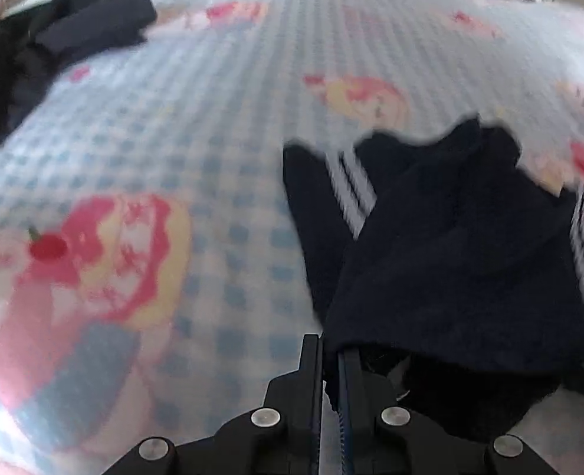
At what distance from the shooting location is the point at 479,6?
32.28 inches

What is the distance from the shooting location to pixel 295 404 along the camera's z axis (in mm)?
83

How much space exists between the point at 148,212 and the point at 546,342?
266 millimetres

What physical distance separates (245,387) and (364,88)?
14.16 inches

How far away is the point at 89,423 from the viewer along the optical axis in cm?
13.1

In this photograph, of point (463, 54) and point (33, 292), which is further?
point (463, 54)

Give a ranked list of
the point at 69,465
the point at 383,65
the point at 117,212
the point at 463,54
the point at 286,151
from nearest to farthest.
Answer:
the point at 69,465 → the point at 117,212 → the point at 286,151 → the point at 383,65 → the point at 463,54

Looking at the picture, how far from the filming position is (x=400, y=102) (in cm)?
39.1

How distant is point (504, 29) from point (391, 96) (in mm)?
639

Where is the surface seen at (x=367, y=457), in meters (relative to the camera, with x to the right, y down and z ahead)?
(0.015, 0.047, 0.066)

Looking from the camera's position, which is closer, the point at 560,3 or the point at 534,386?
the point at 534,386

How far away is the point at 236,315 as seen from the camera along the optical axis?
20.2 centimetres

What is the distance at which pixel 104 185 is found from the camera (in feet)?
0.853

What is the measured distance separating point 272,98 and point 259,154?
0.105m

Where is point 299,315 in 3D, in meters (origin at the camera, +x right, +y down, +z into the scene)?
(0.004, 0.045, 0.208)

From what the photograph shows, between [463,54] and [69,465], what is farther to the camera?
[463,54]

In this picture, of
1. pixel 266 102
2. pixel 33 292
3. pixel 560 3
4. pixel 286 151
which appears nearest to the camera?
pixel 33 292

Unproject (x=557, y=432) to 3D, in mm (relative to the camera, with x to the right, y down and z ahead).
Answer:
(169, 126, 163)

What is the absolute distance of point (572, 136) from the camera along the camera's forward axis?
41.4cm

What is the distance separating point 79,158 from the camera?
0.284 metres

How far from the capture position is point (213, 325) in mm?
195

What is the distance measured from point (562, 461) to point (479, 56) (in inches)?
25.99

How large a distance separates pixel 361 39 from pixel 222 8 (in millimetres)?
277
